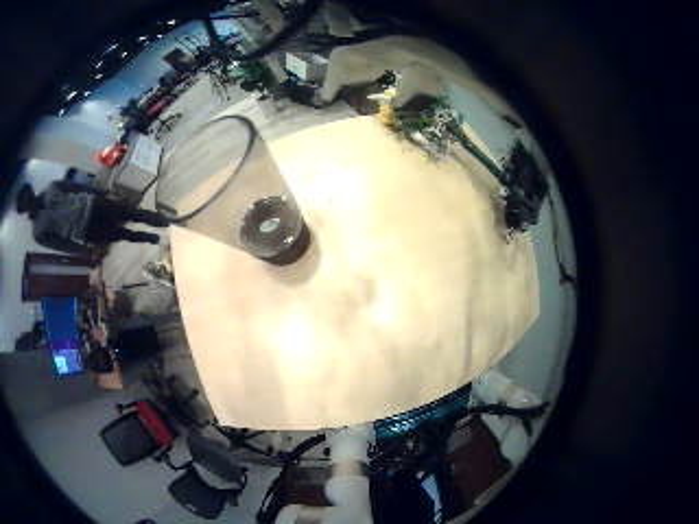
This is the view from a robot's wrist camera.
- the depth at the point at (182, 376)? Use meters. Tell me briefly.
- The point at (182, 376) has a depth from the camera of 1.39 m.
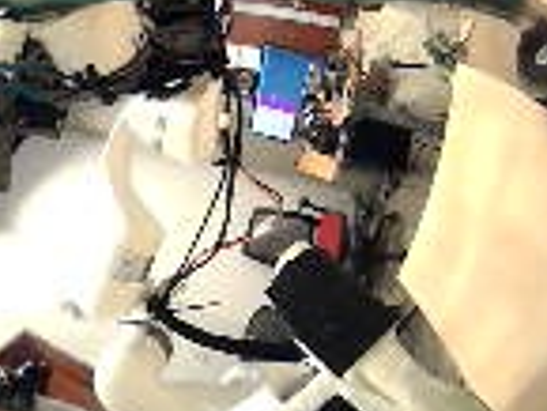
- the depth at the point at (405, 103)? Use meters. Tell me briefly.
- The point at (405, 103) has a depth from the camera of 2.09 m.
